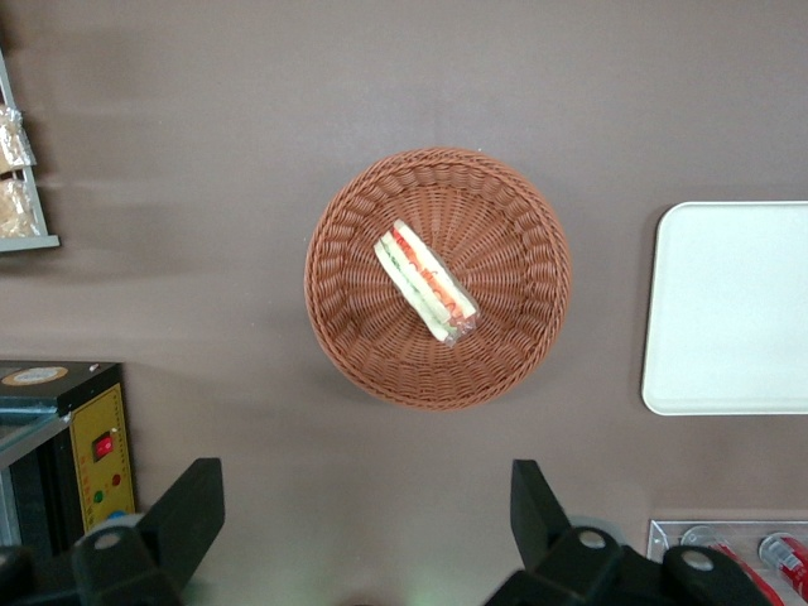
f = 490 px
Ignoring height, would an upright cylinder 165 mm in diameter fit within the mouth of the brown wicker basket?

Yes.

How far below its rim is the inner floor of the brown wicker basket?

45 mm.

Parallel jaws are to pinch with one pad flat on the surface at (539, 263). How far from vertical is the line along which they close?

59°.

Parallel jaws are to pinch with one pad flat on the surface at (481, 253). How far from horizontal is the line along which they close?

89°.

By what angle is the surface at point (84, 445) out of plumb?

1°.

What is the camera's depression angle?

78°.

